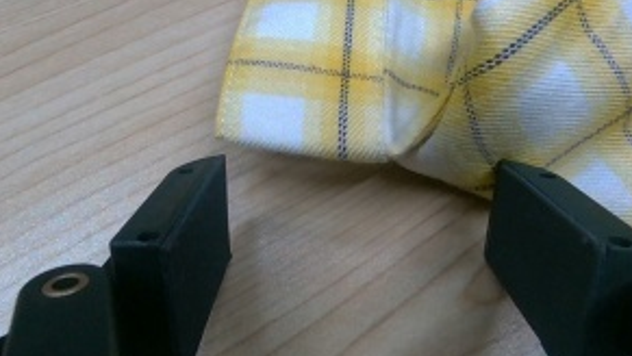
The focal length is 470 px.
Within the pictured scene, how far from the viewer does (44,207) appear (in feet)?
0.367

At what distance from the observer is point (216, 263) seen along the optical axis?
8.5cm

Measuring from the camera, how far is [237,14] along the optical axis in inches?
5.64

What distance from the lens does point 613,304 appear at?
0.213ft

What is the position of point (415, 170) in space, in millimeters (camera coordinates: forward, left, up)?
(107, -23, 2)

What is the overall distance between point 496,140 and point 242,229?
5.9cm

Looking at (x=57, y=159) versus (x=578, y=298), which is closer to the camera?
(x=578, y=298)

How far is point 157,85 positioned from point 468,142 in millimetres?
84

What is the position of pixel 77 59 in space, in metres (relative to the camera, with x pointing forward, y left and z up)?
(0.134, 0.068, 0.034)

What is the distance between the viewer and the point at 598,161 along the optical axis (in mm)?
103

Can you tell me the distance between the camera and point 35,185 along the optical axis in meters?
0.115

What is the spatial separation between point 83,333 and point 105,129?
0.079m

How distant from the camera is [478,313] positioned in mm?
100

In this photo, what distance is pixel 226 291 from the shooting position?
0.102 m

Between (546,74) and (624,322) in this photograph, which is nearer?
(624,322)

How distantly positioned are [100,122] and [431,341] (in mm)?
97

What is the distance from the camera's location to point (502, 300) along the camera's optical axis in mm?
101

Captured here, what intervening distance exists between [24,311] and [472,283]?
8.4 cm

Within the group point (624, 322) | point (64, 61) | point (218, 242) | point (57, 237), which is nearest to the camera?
point (624, 322)

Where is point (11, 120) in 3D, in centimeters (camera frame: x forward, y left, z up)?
(12.4, 8.0, 1.5)

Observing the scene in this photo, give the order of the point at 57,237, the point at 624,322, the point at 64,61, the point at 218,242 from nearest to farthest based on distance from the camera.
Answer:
the point at 624,322 → the point at 218,242 → the point at 57,237 → the point at 64,61

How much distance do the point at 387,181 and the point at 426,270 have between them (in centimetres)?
2.4
